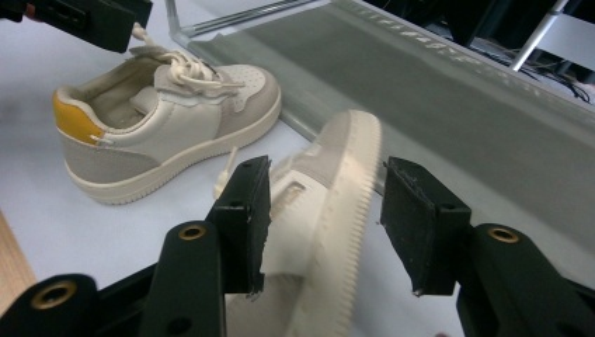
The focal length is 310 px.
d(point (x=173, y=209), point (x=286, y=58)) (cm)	21.2
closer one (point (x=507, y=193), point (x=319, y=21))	point (x=507, y=193)
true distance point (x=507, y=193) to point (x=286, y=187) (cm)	19.8
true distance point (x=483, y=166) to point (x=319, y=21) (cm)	27.7
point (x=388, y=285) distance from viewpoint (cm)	18.6
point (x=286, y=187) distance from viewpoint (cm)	14.7
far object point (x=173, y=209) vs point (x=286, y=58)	point (x=286, y=58)
